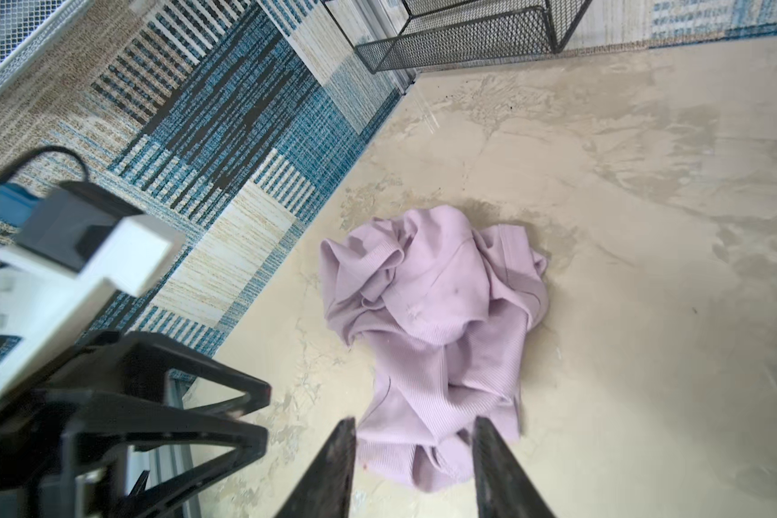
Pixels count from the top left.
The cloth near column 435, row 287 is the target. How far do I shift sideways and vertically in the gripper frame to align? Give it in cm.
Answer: 2.1 right, 4.6 down
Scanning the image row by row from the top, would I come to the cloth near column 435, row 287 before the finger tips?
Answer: yes
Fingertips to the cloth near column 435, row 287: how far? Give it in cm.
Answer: 17.3
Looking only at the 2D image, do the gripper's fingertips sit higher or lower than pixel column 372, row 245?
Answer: lower
